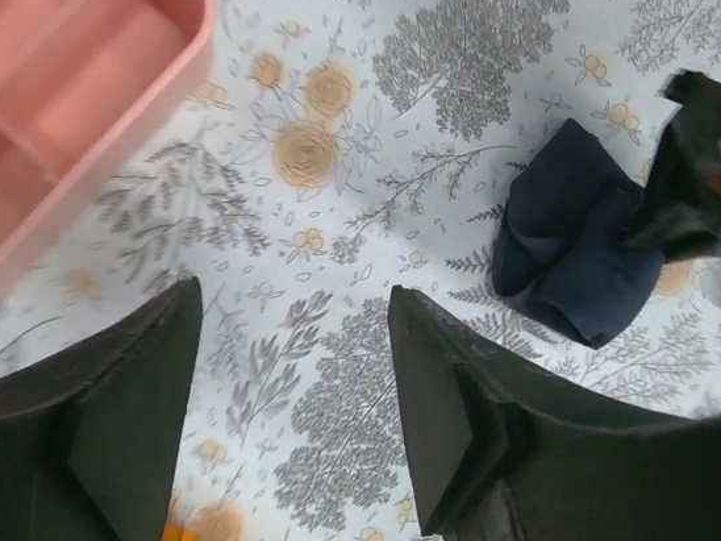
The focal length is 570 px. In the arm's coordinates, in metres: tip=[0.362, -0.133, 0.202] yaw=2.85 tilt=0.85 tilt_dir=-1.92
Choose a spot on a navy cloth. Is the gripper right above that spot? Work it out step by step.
Navy cloth: pixel (578, 283)
Going straight down, the gripper lands at: (278, 255)
Gap right in the image ≈ 0.172 m
Gap up in the image ≈ -0.015 m
Image right, in the arm's axes = (cos(yaw), sin(yaw)) = (cos(2.85), sin(2.85)) = (-0.958, 0.287)
Image up, in the arm's axes = (-sin(yaw), cos(yaw)) = (-0.287, -0.958)
Move = gap right × image right + gap up × image up = 0.172 × (-0.958, 0.287) + (-0.015) × (-0.287, -0.958) = (-0.160, 0.064) m
Target = tip + move = (0.362, -0.133) + (-0.160, 0.064) = (0.202, -0.069) m
Length of the move = √((-0.160)² + 0.064²) = 0.172 m
Lined up (within 0.02 m)? 0.172 ≥ 0.02, so no
